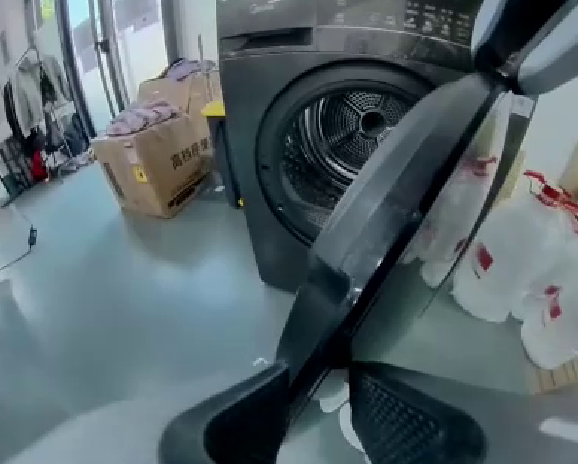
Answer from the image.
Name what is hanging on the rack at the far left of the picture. Clothes are hanging on the rack there.
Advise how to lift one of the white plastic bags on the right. Grip the red ties gently.
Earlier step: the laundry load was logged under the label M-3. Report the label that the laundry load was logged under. The laundry load was logged under the label M-3.
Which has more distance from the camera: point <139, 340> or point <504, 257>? point <139, 340>
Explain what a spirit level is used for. A spirit level is used to check whether a surface is perfectly horizontal or vertical.
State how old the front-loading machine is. Can't tell from the photo.
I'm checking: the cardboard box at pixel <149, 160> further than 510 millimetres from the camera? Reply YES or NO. YES
